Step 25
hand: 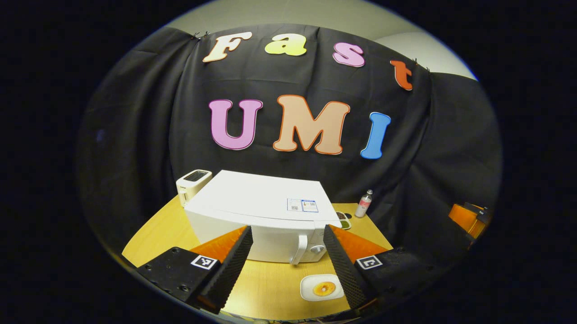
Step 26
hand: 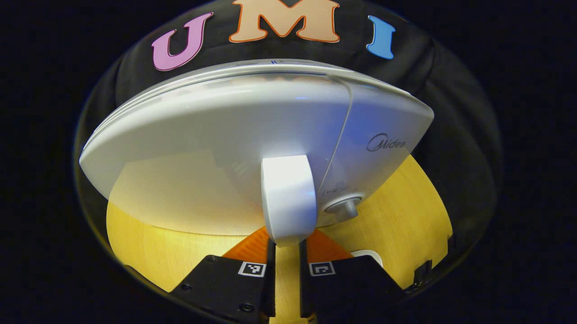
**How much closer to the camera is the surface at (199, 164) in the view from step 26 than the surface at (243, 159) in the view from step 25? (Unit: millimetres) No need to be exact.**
646

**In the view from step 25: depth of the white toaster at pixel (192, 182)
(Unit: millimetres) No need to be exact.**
546

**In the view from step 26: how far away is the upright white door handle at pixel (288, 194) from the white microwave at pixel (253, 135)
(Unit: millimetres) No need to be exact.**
32

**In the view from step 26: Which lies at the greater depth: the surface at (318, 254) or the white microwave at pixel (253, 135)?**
surface at (318, 254)

